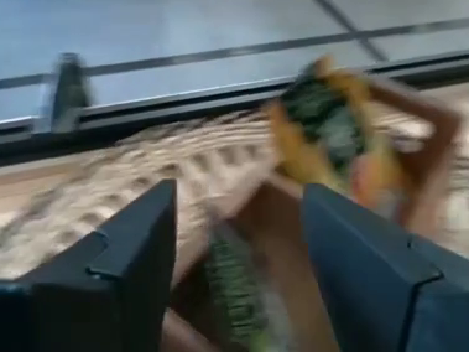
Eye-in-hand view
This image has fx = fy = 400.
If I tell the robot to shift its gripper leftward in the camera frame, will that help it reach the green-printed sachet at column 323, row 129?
No
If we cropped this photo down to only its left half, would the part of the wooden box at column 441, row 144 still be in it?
No
